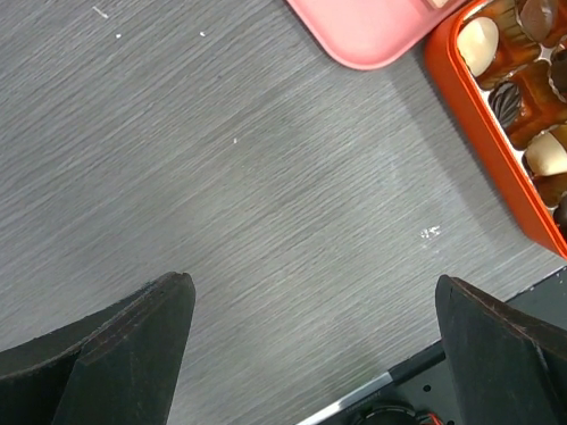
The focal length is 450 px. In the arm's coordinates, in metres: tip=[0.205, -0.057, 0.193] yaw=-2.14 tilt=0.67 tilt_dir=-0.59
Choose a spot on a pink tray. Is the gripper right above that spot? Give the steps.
Pink tray: at (364, 9)
Where the gripper would land: (312, 201)
Offset right in the image ≈ 0.035 m
Offset up in the image ≈ 0.128 m
Image right, in the arm's axes = (cos(yaw), sin(yaw)) = (cos(-2.14), sin(-2.14)) = (-0.539, -0.842)
Image up, in the arm's axes = (-sin(yaw), cos(yaw)) = (0.842, -0.539)
Move = offset right × image right + offset up × image up = 0.035 × (-0.539, -0.842) + 0.128 × (0.842, -0.539) = (0.089, -0.098) m
New position = tip + move = (0.205, -0.057) + (0.089, -0.098) = (0.294, -0.155) m
Distance to move = √(0.089² + (-0.098)²) = 0.132 m
Lined up (within 0.02 m)? 0.132 ≥ 0.02, so no
